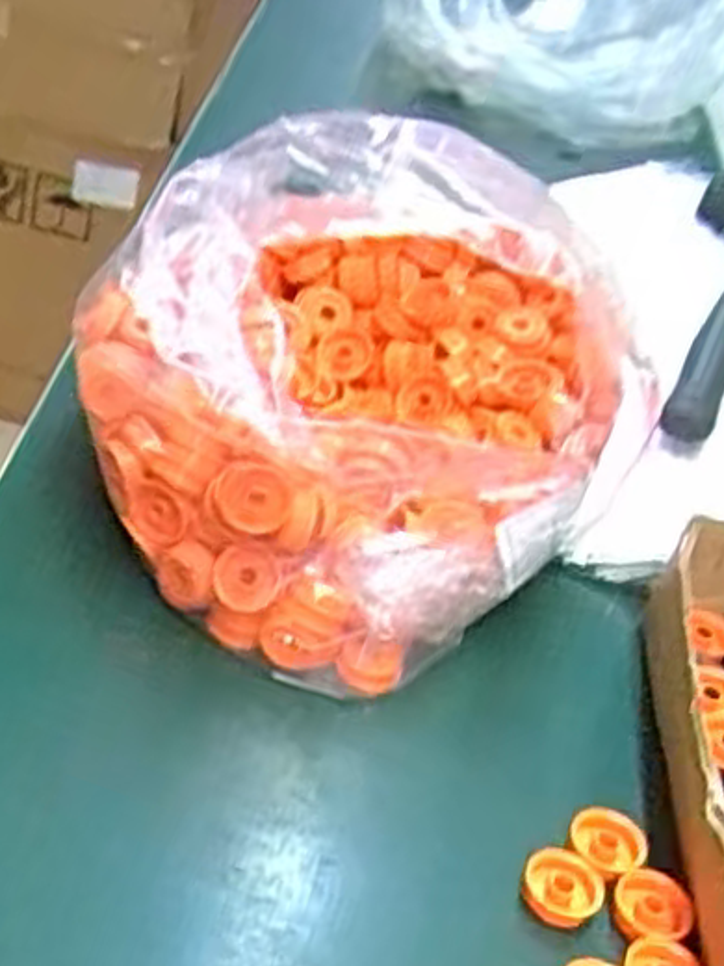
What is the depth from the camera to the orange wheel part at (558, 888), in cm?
41.4
